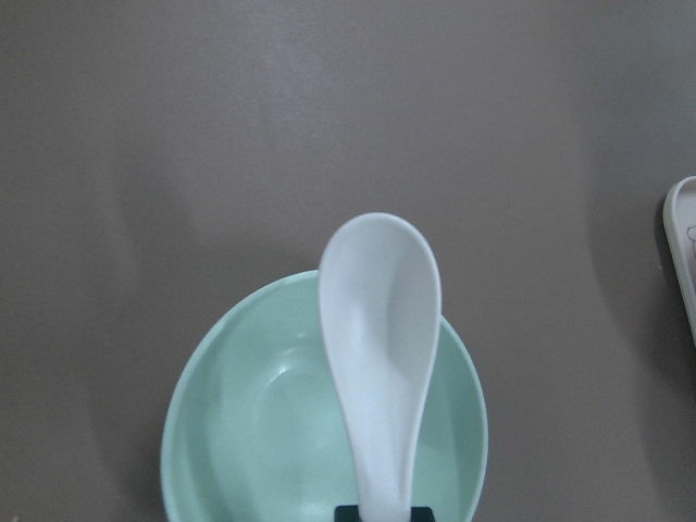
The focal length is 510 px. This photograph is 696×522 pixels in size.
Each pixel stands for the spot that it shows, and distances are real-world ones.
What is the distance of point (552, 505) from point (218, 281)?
22.9 cm

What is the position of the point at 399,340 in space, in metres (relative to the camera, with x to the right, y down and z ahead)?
(0.016, 0.024, 0.156)

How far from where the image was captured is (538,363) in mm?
308

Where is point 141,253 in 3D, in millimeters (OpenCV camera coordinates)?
(-97, -5, 238)

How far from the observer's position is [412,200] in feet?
0.978

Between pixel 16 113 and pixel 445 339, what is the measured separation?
220 mm

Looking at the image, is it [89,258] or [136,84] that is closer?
[89,258]

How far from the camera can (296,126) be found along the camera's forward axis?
0.918 ft

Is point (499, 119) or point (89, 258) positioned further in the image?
point (499, 119)

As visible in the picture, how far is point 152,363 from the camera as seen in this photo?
23.0 cm

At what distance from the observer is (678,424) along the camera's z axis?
339 millimetres

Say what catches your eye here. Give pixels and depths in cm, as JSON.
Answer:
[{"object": "small white ceramic spoon", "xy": [380, 327], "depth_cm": 15.7}]

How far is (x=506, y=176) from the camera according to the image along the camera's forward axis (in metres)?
0.328

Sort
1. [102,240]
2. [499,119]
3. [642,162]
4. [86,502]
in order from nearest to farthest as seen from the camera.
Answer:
1. [86,502]
2. [102,240]
3. [499,119]
4. [642,162]

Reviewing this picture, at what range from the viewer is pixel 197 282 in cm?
24.4

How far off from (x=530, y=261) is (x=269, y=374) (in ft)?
0.596

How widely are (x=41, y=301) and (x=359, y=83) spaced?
8.01 inches

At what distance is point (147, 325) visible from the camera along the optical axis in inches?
9.14
